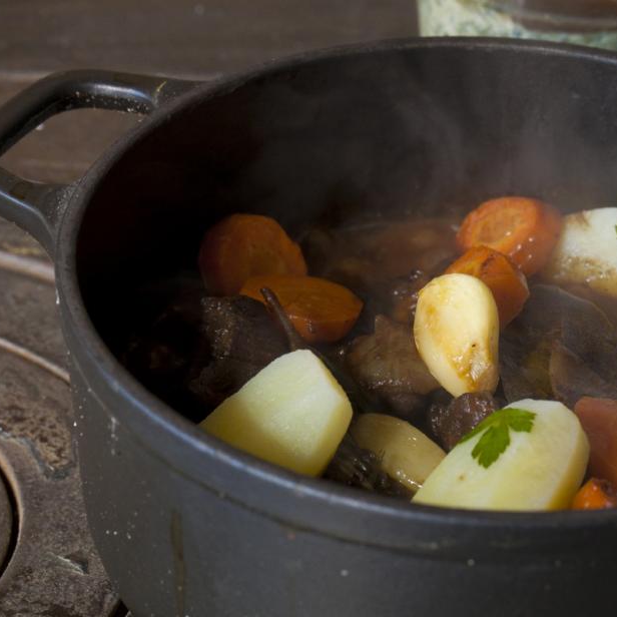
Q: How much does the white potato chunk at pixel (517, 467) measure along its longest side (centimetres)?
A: 4.5 centimeters
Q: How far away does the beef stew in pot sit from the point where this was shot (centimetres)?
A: 49.7 centimeters
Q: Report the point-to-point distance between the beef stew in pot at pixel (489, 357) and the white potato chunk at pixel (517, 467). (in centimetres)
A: 7.5 centimeters
